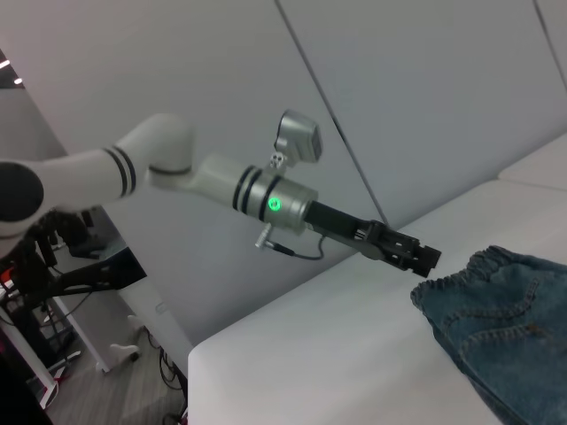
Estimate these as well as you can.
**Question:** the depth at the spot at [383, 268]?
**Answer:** 0.801 meters.

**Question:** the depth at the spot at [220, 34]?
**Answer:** 0.808 meters.

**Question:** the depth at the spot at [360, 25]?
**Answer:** 0.838 meters.

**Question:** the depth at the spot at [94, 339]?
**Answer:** 2.898 meters.

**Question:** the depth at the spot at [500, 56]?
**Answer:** 0.886 meters.

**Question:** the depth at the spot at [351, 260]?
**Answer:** 0.891 meters.

